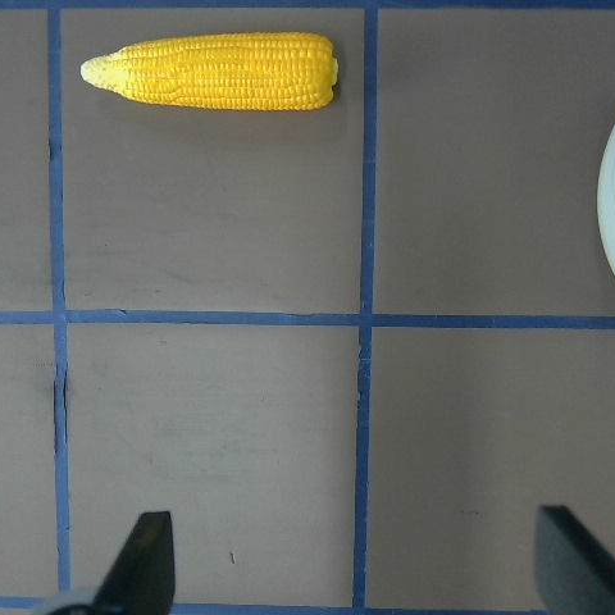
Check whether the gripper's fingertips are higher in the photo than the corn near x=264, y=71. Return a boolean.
False
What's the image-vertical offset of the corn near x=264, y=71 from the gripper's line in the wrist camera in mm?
193 up
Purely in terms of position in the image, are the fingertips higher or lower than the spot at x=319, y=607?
Higher
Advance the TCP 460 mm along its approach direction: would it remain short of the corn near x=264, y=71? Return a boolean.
False
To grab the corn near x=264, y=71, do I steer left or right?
left
